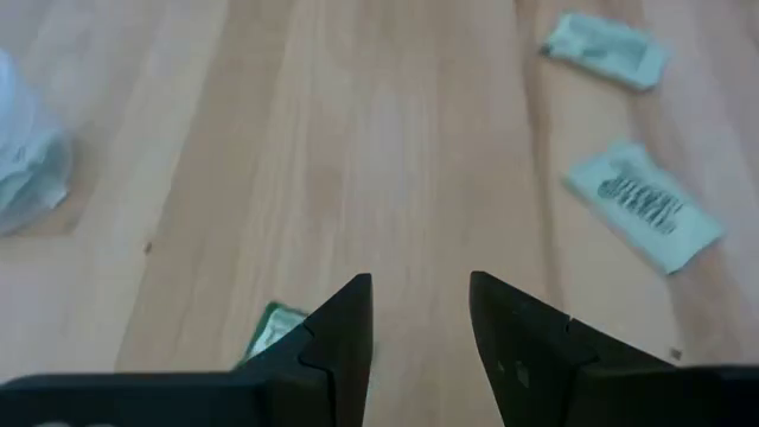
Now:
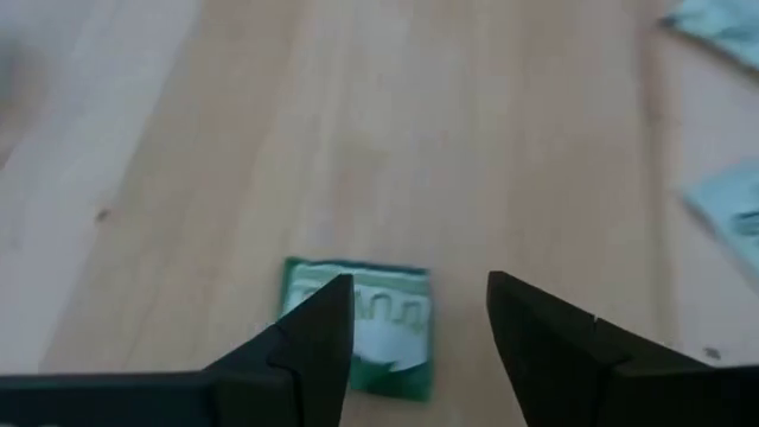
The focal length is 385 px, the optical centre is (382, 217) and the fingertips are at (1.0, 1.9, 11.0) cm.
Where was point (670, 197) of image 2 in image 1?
[553, 182]
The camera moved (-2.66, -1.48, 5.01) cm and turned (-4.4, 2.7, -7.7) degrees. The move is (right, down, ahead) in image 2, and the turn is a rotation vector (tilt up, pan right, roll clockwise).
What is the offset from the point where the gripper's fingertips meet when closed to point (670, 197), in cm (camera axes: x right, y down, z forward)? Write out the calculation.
In image 1: (553, 182)
Lens distortion: small
Without the rotation = (553, 182) rotated by (4.4, -2.7, 7.7) degrees = (538, 175)
Disparity in x = 538 - 670 = -132 px
Pixels from centre = 538 - 382 = 156 px
Depth = (focal length * move right - pixels from centre * move ahead) / disparity = (385 * (-2.66) - 156 * 5.01) / (-132) = (-1024.1 - 781.56) / (-132) = -1805.66 / (-132) = 13.7 cm
Right of the camera = (x - centre x) * depth / focal length = (670 - 382) * 13.7 / 385 = 10.2 cm
Down from the camera = (y - centre y) * depth / focal length = (197 - 217) * 13.7 / 385 = -0.7 cm
Offset = (right, down, depth) - fingertips = (10.2, -0.7, 13.7) - (1.0, 1.9, 11.0) = (9.2, -2.6, 2.7) cm
Between the fingers? no
